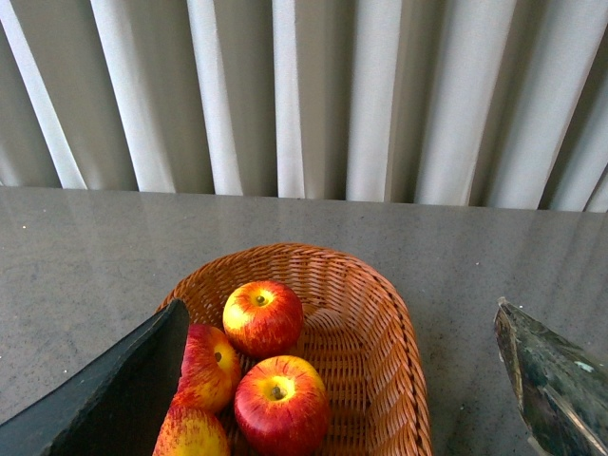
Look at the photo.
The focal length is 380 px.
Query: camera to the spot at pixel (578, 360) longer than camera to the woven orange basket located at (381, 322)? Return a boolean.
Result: false
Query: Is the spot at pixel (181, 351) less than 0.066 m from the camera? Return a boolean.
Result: false
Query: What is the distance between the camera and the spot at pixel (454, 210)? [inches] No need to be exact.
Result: 26
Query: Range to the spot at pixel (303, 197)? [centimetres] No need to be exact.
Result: 70
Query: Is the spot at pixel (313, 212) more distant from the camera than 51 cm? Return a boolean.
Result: true
